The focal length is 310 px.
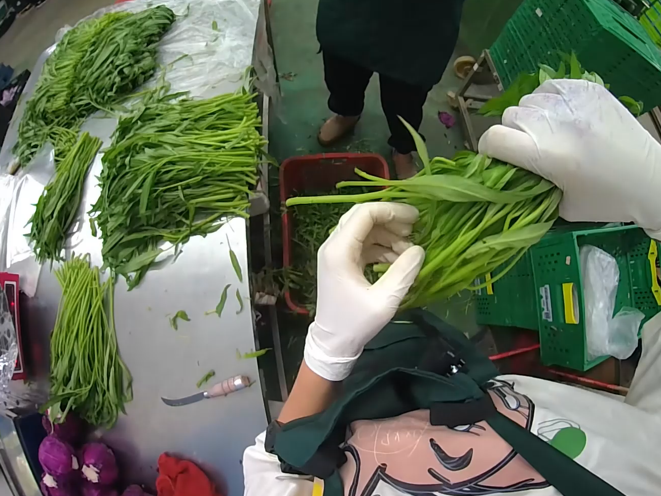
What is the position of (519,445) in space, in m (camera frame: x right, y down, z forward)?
(0.141, 0.150, 0.168)

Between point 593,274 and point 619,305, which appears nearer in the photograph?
point 593,274

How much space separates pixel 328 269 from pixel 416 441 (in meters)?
0.156

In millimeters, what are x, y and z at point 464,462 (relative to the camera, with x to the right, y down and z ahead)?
(97, 162, 178)

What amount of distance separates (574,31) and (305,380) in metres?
1.127

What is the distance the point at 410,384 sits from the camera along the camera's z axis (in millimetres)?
267

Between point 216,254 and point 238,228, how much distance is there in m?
0.065

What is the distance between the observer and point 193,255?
57.6 centimetres

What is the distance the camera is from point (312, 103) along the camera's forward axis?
1500 mm

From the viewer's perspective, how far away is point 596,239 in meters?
0.877

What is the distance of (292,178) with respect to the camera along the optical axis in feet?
3.867

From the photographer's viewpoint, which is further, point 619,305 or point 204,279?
point 619,305

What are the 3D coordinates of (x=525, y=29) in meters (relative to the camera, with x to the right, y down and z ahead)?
(0.717, -0.864, 0.799)

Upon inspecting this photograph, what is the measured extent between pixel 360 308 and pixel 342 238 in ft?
0.170

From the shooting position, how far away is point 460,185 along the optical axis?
0.167 metres

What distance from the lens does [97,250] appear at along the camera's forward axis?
1.890ft

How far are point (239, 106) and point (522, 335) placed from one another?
143.0cm

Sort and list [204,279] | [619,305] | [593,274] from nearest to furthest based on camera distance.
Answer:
1. [204,279]
2. [593,274]
3. [619,305]

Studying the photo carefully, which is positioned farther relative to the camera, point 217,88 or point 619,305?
point 619,305

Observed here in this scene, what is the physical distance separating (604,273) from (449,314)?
2.536 feet

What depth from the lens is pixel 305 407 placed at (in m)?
0.276

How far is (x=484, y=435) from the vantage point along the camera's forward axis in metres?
0.191

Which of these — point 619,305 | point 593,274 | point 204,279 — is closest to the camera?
point 204,279
